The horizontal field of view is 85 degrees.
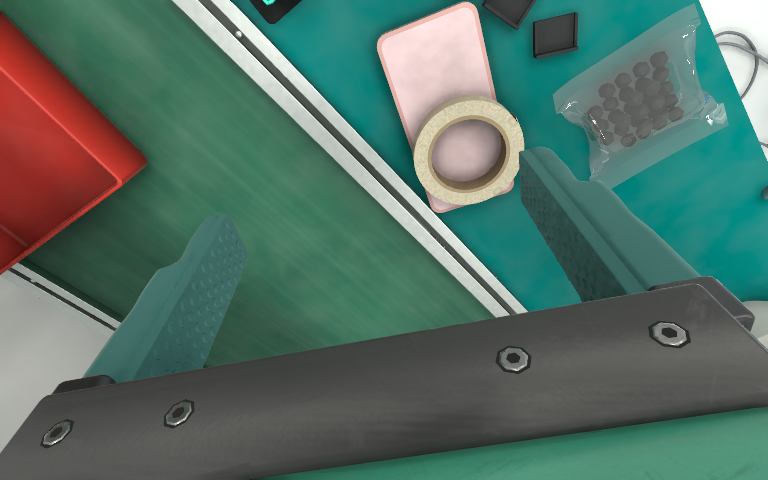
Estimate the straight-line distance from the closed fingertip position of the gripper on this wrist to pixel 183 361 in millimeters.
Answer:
78

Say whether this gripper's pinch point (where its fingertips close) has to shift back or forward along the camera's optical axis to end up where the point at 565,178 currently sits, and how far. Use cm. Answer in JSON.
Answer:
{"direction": "back", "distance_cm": 3.3}

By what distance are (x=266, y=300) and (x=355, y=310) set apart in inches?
3.73

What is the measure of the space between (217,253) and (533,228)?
318mm

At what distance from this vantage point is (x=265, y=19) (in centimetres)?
29.4

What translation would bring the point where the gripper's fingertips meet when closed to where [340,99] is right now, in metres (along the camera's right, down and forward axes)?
(-0.030, -0.097, 0.173)

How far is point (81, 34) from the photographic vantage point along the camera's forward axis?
0.304 metres

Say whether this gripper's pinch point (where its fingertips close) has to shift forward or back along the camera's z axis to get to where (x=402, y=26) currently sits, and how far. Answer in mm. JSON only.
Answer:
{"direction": "forward", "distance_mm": 139}

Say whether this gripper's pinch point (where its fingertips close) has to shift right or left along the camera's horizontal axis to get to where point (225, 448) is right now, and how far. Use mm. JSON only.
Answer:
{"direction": "left", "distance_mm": 18}

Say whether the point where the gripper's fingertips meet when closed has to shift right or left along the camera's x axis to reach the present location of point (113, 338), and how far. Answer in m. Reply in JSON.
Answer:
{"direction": "left", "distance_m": 0.064}

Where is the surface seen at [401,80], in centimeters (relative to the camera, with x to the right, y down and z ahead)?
(1.3, -11.8, 30.9)

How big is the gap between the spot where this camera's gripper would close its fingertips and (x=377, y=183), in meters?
0.211

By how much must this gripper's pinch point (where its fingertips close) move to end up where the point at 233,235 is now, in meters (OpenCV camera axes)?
(-0.051, 0.010, -0.001)

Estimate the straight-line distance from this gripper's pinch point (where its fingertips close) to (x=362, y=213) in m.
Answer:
0.234

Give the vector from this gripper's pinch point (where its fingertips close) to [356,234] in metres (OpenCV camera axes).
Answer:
(-0.023, 0.007, 0.245)

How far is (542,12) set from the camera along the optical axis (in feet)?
0.962

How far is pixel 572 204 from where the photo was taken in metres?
0.109

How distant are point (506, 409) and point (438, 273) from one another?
0.373 meters

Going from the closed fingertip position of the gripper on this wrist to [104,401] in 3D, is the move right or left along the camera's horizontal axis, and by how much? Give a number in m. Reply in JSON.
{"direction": "left", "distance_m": 0.043}

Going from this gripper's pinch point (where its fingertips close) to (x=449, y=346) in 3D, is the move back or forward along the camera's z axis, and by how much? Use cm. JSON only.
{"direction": "back", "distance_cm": 9.0}
